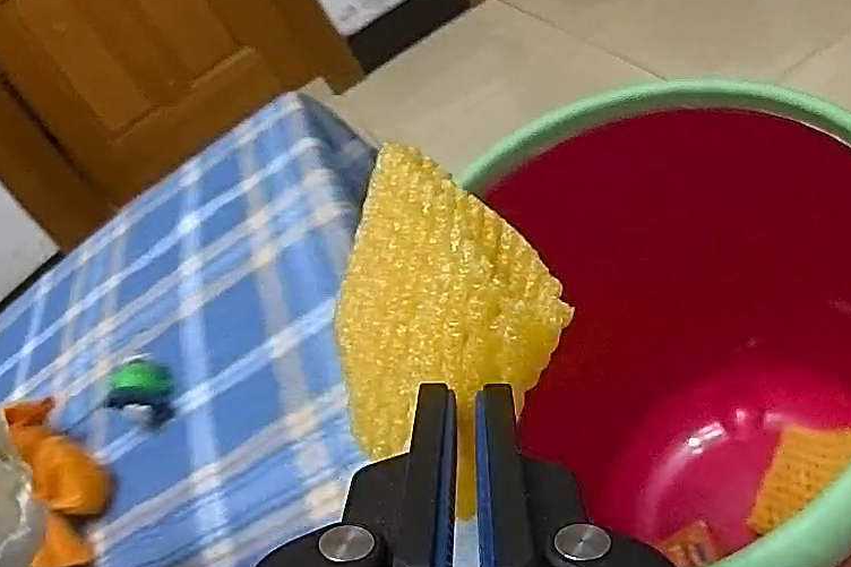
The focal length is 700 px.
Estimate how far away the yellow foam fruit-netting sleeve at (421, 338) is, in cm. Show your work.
True size ≈ 5.6 cm
Edge pixels: (363, 452), (489, 207)
Size in the image = sqrt((489 - 363)^2 + (452 - 207)^2) = 276 px
Depth = focal length * true size / size in the image = 700 * 5.6 / 276 = 14.2 cm
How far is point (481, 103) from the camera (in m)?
1.493
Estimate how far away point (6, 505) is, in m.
0.143
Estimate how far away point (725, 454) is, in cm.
42.2
